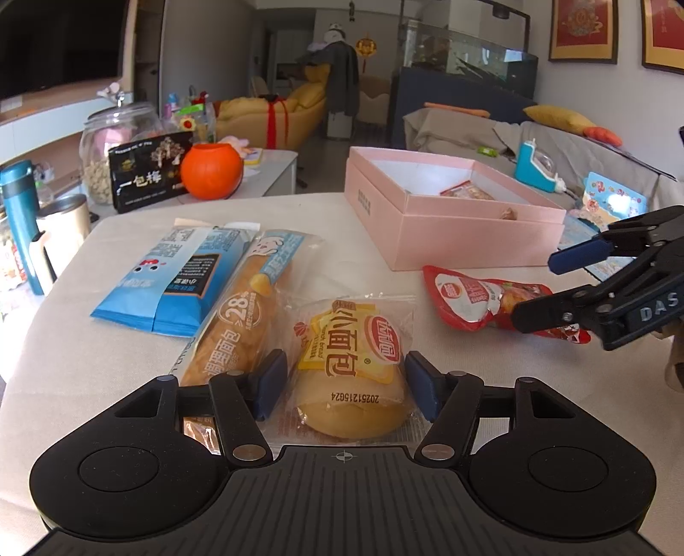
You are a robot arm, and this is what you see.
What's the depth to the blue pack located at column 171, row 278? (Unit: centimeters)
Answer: 20.2 cm
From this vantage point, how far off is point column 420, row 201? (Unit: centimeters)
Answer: 23.3 cm
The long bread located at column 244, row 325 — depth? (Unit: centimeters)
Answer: 15.0 cm
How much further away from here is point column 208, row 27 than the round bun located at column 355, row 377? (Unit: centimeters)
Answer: 257.2 cm
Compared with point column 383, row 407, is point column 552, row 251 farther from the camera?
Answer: yes
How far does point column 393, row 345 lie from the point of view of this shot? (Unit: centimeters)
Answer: 14.0 cm
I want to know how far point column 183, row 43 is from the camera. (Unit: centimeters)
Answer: 234.4 cm
